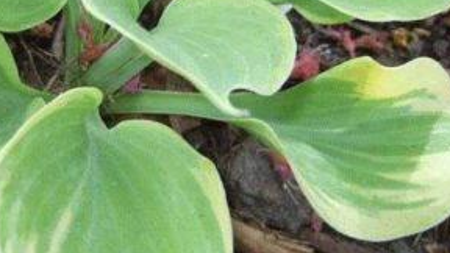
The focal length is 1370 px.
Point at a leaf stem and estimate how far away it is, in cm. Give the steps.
Pixel: (166, 105)
Opposite edges: (110, 102), (236, 119)
Apparent span = √((236 - 110)² + (119 - 102)²) = 127 px
Physical span ≈ 5.0 cm
Depth = focal length · physical span / apparent span = 1370 · 5.0 / 127 = 53.9 cm
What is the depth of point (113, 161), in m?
0.487
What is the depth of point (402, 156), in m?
0.490
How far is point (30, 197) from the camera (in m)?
0.460
